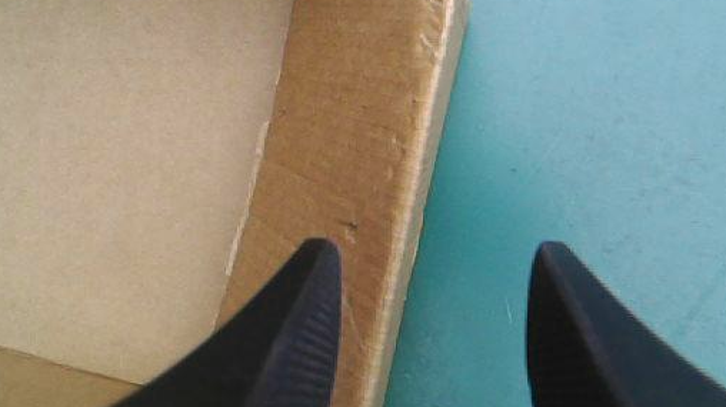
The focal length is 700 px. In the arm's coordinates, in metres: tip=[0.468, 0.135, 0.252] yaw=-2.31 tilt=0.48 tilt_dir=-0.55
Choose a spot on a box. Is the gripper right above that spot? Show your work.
Box: pixel (216, 44)
Where the gripper would land: (465, 227)
Error right in the picture ≈ -0.107 m
Error up in the picture ≈ 0.074 m
Picture right, in the arm's axes = (cos(yaw), sin(yaw)) = (cos(-2.31), sin(-2.31)) = (-0.674, -0.739)
Picture up, in the arm's axes = (-sin(yaw), cos(yaw)) = (0.739, -0.674)
Move = error right · picture right + error up · picture up = -0.107 · (-0.674, -0.739) + 0.074 · (0.739, -0.674) = (0.127, 0.029) m
New position = tip + move = (0.468, 0.135) + (0.127, 0.029) = (0.595, 0.164) m
Distance to move = √(0.127² + 0.029²) = 0.130 m
Lined up (within 0.02 m)? 0.130 ≥ 0.02, so no
